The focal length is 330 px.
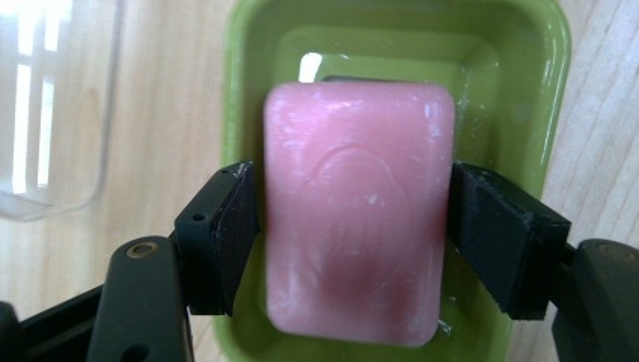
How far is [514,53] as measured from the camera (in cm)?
9.4

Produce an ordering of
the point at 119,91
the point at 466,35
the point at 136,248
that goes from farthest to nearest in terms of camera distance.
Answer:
the point at 119,91
the point at 466,35
the point at 136,248

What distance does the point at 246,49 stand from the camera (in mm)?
89

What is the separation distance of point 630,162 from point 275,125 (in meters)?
0.124

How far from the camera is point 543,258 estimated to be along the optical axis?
0.207ft

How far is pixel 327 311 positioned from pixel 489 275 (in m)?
0.040

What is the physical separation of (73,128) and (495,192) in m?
0.164

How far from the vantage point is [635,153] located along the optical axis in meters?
0.113

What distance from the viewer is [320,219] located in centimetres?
8.0

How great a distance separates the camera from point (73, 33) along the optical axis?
13.5 cm

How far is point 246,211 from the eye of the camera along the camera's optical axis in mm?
83

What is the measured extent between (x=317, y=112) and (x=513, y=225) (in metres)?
0.048

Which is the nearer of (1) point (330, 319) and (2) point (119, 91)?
(1) point (330, 319)

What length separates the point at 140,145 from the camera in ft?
0.456

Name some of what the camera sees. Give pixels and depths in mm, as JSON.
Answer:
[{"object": "pink soap bar", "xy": [359, 210], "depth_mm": 78}, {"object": "green soap dish", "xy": [526, 97], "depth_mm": 90}]

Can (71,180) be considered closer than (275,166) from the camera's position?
No

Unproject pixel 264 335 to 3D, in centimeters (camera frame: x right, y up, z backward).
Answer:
(-1.9, -5.4, -11.5)

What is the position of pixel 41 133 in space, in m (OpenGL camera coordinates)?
(-0.123, 0.021, -0.144)
